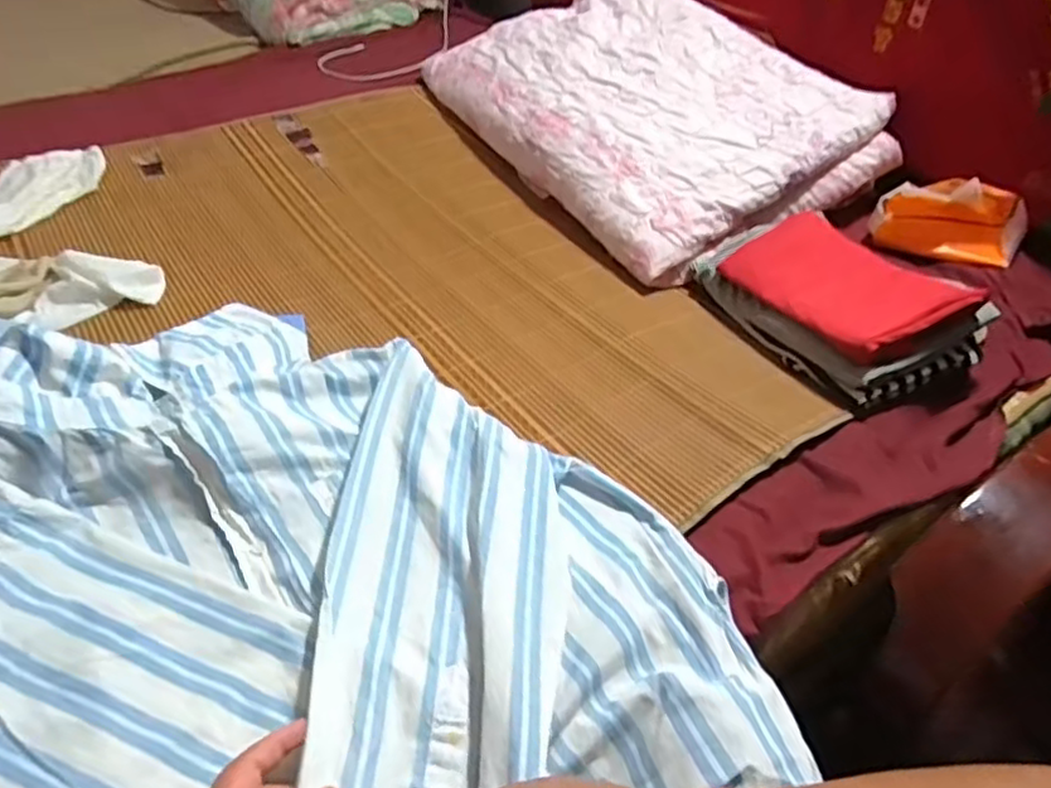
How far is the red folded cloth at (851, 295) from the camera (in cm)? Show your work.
Opposite edges: (717, 267), (986, 298)
True span ≈ 28.8 cm
Span in pixels = √((986 − 717)² + (298 − 267)²) = 271 px
Focal length ≈ 720 px
Distance = focal length × true span / span in pixels = 720 × 28.8 / 271 = 76.5 cm
